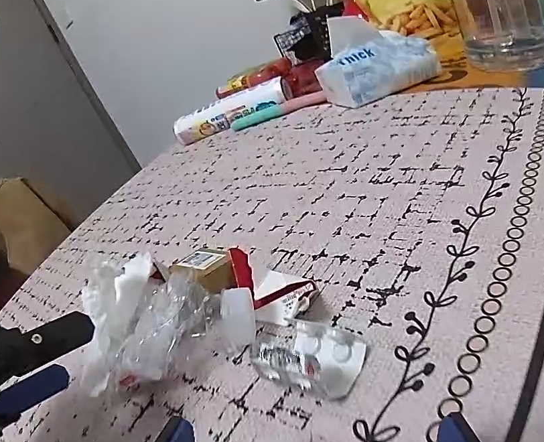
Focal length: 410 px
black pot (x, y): no black pot in view
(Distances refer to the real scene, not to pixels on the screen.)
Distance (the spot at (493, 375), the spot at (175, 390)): 170mm
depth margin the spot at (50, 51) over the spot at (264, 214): 1309mm
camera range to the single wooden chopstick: no single wooden chopstick in this image
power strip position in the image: power strip not visible
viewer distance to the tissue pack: 468mm
